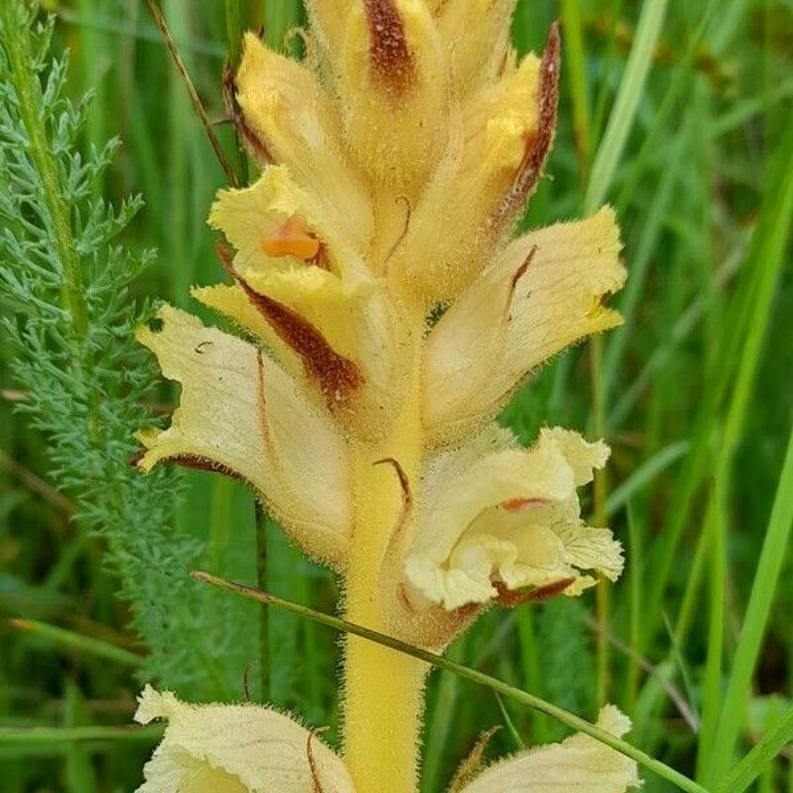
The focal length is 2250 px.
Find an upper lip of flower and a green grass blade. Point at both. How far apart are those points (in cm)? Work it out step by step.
Upper lip of flower: at (508, 521), depth ~ 16.5 cm
Green grass blade: at (713, 633), depth ~ 18.3 cm
Difference across the image ~ 2.0 cm
Depth difference = 18.3 - 16.5 = 1.8 cm
Total distance = sqrt(difference across the image**2 + depth difference**2) = sqrt(2.0**2 + 1.8**2) = 2.7 cm
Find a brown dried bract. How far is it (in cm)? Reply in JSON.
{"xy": [539, 136], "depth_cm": 16.2}
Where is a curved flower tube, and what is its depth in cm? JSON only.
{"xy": [251, 430], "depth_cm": 16.8}
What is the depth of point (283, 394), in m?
0.17
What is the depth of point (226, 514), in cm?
22.1
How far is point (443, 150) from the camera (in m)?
0.16
